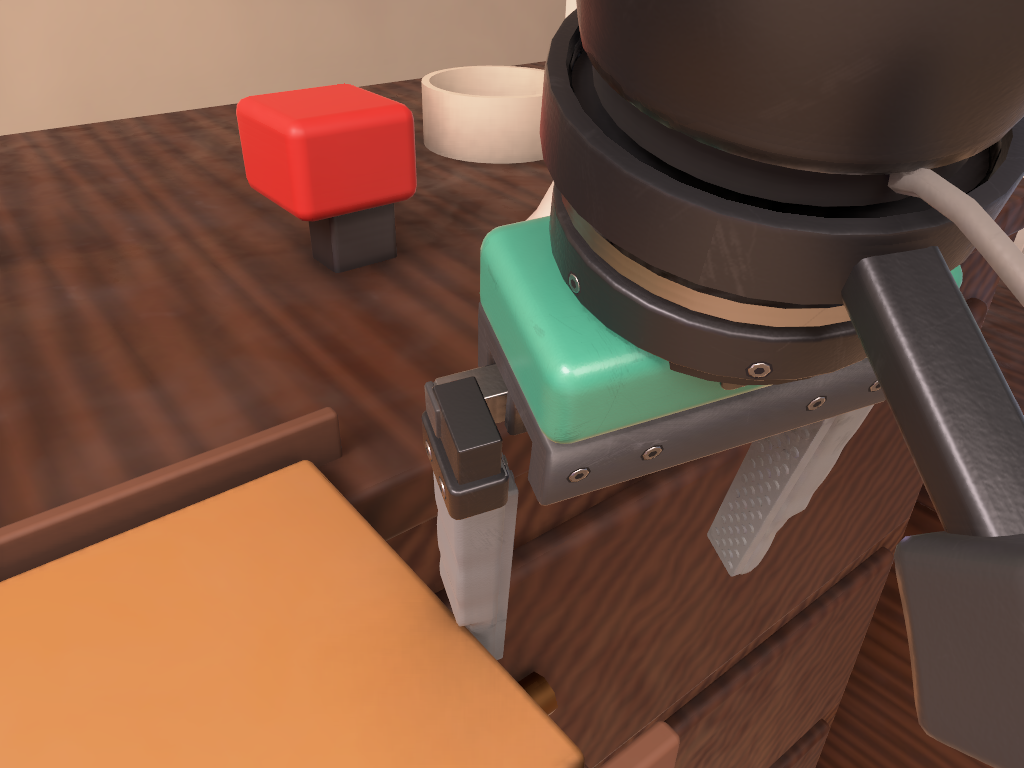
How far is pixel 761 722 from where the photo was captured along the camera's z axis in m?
0.70

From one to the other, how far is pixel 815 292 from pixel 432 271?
35.1 cm

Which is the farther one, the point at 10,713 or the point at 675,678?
the point at 675,678

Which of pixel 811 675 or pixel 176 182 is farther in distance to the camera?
pixel 811 675

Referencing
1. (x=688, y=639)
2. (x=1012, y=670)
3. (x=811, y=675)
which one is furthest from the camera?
(x=811, y=675)

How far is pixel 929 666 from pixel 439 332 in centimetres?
30.9

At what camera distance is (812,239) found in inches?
3.80

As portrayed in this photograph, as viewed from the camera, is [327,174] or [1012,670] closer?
[1012,670]

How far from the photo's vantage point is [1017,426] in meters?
0.09

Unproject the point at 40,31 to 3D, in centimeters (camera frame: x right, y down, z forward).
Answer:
(-46.5, -34.8, 79.0)

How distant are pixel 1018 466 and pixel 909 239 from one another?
0.03 meters

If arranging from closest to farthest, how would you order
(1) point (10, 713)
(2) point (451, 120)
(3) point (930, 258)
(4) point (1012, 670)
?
(4) point (1012, 670)
(3) point (930, 258)
(1) point (10, 713)
(2) point (451, 120)

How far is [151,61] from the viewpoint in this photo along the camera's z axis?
863 mm

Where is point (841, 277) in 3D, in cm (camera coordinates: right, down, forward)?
(4.2, -1.4, 10.1)

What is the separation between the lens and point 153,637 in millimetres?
212

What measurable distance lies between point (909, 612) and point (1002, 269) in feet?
0.13

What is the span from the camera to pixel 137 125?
0.68m

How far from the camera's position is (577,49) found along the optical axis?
12.6 centimetres

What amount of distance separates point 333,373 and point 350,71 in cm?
77.6

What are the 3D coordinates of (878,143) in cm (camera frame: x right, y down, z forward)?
(4.1, -2.7, 9.0)

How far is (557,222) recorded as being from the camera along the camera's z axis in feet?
0.43

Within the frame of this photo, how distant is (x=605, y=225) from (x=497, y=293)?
3.5cm

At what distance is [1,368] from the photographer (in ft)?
1.14
